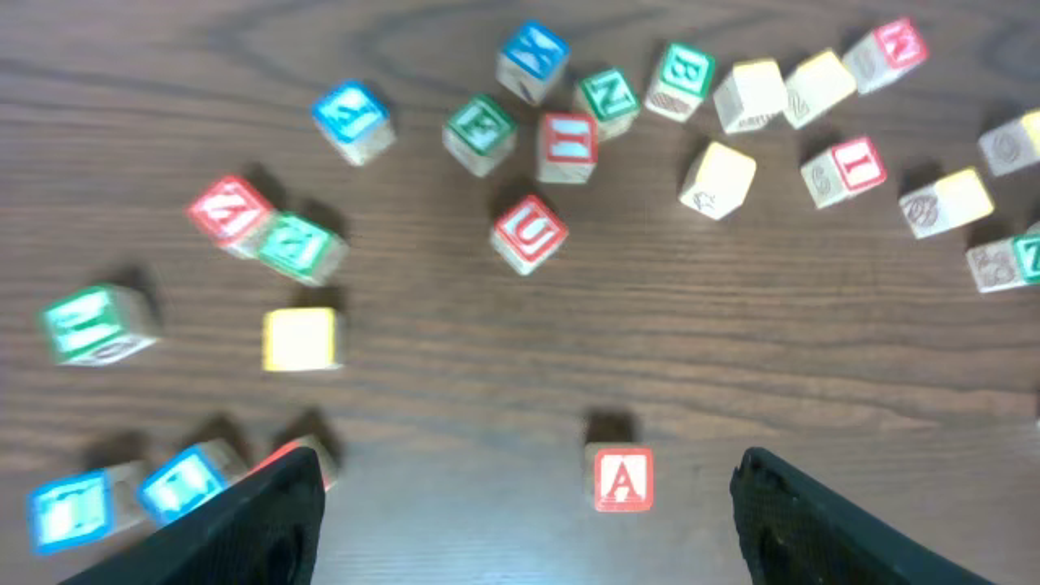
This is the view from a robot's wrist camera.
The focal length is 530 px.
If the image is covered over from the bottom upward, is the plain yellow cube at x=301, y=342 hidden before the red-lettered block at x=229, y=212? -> yes
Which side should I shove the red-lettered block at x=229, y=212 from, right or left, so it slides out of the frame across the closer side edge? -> right
